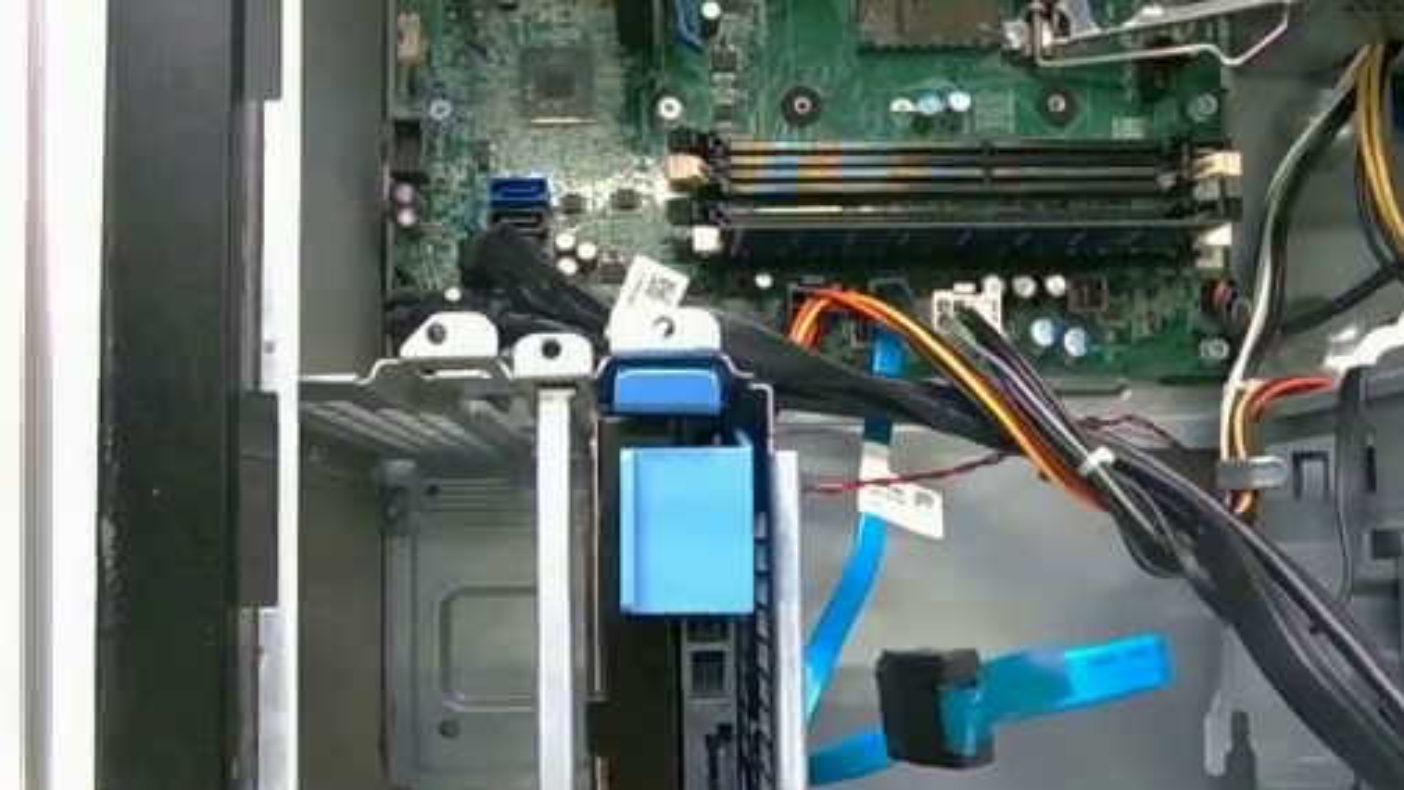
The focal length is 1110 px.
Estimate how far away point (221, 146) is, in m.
0.161
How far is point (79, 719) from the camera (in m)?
0.331
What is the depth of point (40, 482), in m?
0.336
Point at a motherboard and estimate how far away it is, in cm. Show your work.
Pixel: (710, 37)
Endpoints: (396, 90), (1221, 90)
Span in the image = 1221 - 396 = 825 px
Actual span ≈ 24.2 cm
Distance from the camera = focal length * actual span / span in the image = 1110 * 24.2 / 825 = 32.6 cm
